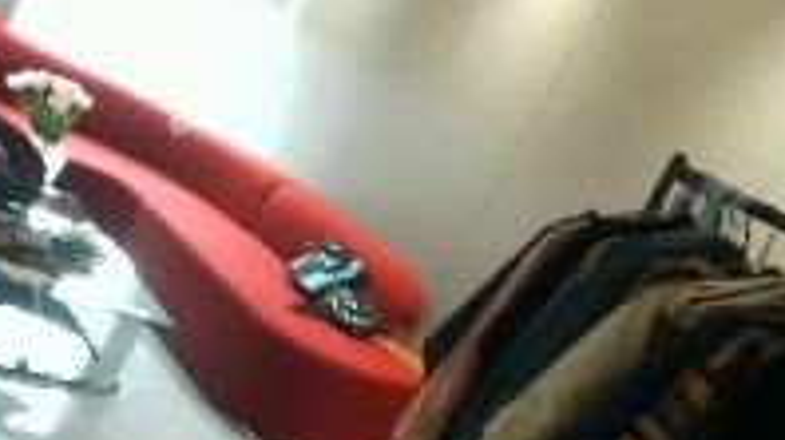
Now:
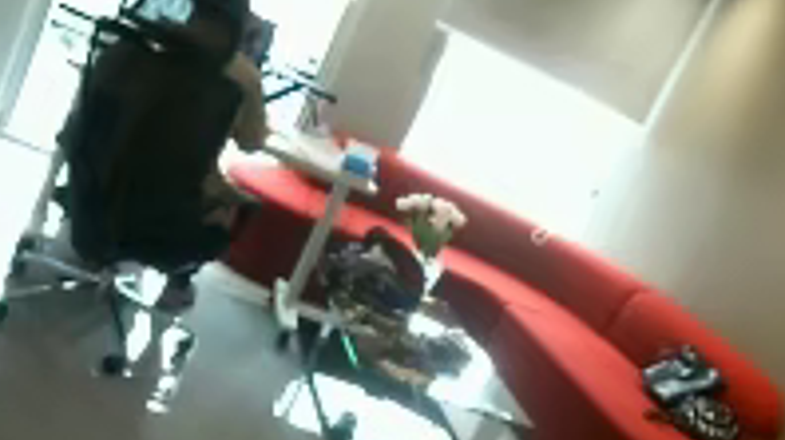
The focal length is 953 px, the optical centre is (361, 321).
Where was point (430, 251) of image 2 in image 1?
[50, 137]
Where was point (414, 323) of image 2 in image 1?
[33, 217]
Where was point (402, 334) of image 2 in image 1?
[19, 230]
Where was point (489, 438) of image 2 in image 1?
[127, 339]
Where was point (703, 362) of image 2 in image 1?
[347, 253]
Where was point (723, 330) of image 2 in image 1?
[362, 221]
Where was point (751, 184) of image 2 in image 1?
[385, 76]
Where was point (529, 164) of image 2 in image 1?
[165, 49]
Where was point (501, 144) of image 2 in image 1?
[134, 25]
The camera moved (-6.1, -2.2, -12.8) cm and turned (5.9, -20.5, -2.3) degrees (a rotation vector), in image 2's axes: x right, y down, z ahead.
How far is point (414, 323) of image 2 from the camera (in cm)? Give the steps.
Same point in image 1: (33, 217)
Lens distortion: small
Corrected for the turn = (33, 217) rotated by (-5.9, 20.5, 2.3) degrees = (389, 314)
Disparity in x = 389 - 414 = -25 px
Pixels from centre = 389 - 361 = 28 px
Depth = (focal length * move right - pixels from centre * move ahead) / disparity = (953 * (-6.1) - 28 * (-12.8)) / (-25) = (-5813.3 - (-358.4)) / (-25) = -5454.9 / (-25) = 218.2 cm
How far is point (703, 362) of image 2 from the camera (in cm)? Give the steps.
Same point in image 1: (347, 253)
Lens distortion: small
Corrected for the turn = (347, 253) rotated by (-5.9, 20.5, 2.3) degrees = (702, 358)
Disparity in y = 358 - 362 = -4 px, too small to triangulate
Depth by eye: about 321.1 cm
